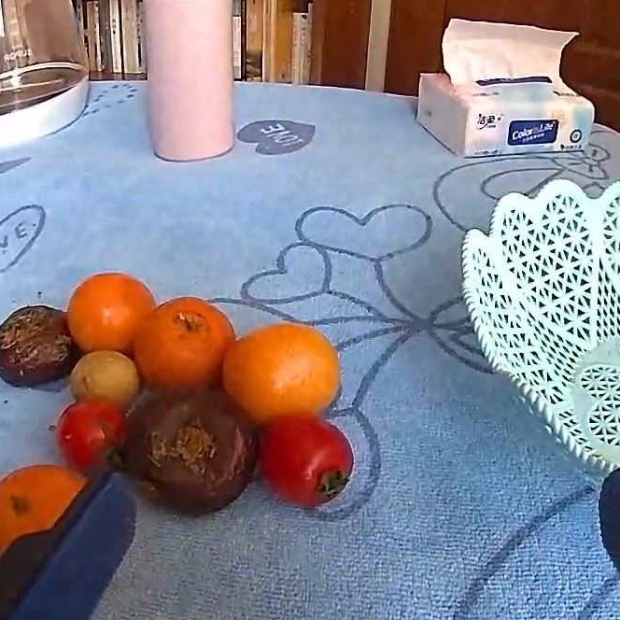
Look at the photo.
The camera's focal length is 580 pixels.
[request] Pick the item nearer the photo's left edge: the tissue pack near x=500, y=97 or the tomato near x=302, y=451? Format: JSON
[reply] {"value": "the tomato"}
[request] From the camera's viewpoint, should the tissue pack be moved left or right to close the sideways gap to the tomato near x=302, y=451? Format: JSON
[reply] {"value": "left"}
[request] If a scanner read this picture from top to bottom, which of the tomato near x=302, y=451 or the tissue pack would get scanned first? Format: JSON
[reply] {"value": "the tissue pack"}
[request] If the tomato near x=302, y=451 and the tissue pack swapped places, would the tomato near x=302, y=451 look bigger to the camera afterward? Format: JSON
[reply] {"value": "no"}
[request] To focus on the tissue pack instead of the tomato near x=302, y=451, should a photographer set the lens nearer or farther? Format: JSON
[reply] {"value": "farther"}
[request] Holding which one near the lens would still let the robot see more of the scene, the tomato near x=302, y=451 or the tissue pack? Format: JSON
[reply] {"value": "the tomato"}
